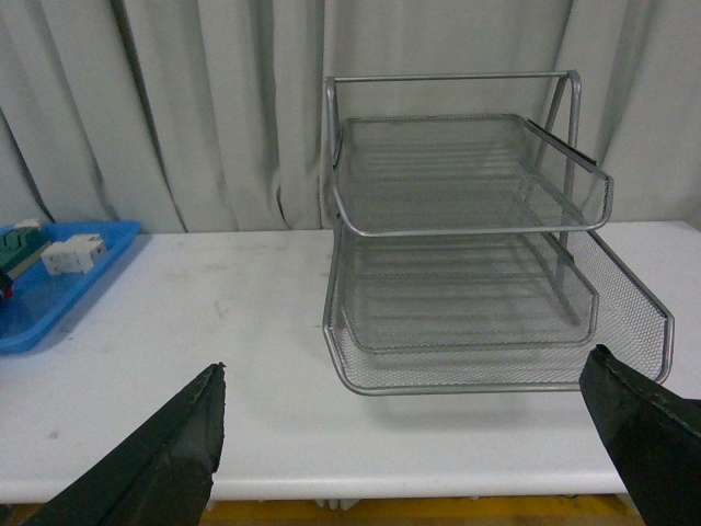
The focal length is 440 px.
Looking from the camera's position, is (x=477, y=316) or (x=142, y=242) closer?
(x=477, y=316)

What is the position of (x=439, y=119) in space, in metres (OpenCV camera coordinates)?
(0.141, -0.236, 0.692)

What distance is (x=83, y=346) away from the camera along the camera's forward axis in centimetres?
51.7

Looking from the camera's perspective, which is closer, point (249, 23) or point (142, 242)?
point (249, 23)

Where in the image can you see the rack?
(471,232)

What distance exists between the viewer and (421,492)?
36.0cm

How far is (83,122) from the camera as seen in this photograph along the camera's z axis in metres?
0.639

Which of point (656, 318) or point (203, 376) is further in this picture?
point (656, 318)

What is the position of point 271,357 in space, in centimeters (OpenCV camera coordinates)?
(-9.0, 10.1, 49.3)

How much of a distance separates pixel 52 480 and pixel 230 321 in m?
0.237

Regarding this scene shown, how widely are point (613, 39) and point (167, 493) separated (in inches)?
29.23

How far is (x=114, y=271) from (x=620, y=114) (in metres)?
0.796

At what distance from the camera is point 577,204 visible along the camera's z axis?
44.9cm

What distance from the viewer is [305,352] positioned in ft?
1.635

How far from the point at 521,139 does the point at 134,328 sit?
63.5 cm

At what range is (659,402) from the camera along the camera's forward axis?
7.9 cm

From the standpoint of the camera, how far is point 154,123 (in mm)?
641

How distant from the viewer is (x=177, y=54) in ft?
1.949
